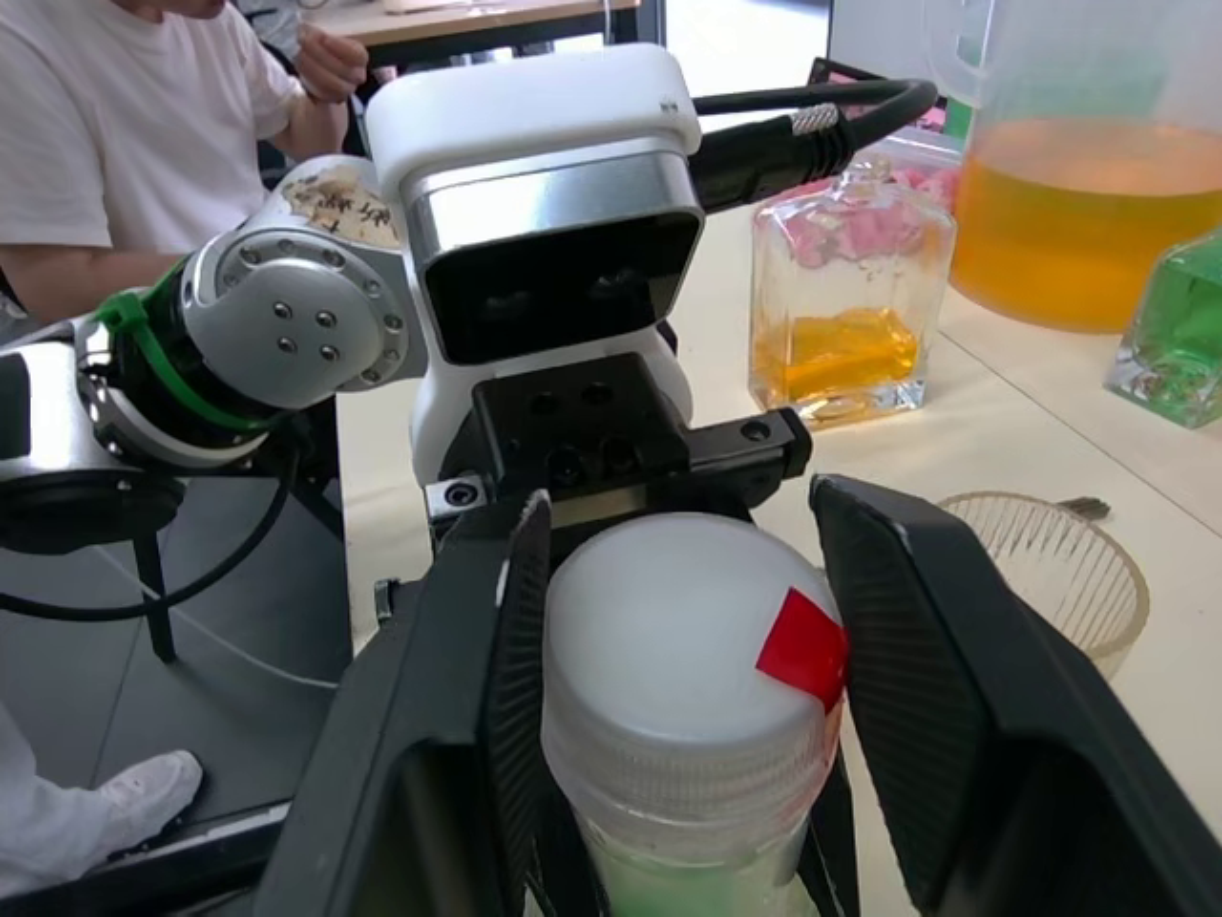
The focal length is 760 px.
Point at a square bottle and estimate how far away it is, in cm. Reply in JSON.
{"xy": [844, 306], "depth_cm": 40.4}
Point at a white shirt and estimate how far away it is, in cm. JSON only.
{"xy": [136, 134], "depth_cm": 83.9}
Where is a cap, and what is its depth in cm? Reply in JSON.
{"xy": [676, 658], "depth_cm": 8.9}
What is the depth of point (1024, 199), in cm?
47.6
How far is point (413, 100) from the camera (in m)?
0.100
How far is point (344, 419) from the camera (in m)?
0.461
